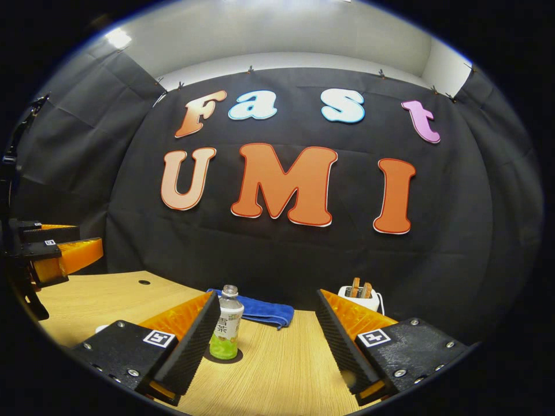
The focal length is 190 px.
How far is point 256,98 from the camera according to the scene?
758 millimetres

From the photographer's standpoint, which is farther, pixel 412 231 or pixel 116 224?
pixel 116 224

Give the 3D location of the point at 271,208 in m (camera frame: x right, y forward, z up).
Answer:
(-0.020, 0.604, -0.001)

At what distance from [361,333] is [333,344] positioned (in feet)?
0.073

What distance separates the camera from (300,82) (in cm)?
75.7

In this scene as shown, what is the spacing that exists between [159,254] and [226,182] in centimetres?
45.7

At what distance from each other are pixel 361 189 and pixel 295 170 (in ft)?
0.763

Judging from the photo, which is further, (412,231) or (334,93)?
(334,93)

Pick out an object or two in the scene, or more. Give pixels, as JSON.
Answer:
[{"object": "water bottle", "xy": [226, 323]}]

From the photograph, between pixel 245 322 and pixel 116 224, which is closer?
pixel 245 322

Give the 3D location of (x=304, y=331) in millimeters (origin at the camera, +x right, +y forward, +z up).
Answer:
(89, 429, -416)

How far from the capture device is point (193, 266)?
25.00 inches

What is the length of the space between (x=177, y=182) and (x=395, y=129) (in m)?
0.961

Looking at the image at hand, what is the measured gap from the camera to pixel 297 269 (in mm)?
576

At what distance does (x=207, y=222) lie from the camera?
64.0 centimetres

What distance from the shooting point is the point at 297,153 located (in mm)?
629

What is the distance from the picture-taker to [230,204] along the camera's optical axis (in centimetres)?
63.6

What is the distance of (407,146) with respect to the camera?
561 mm
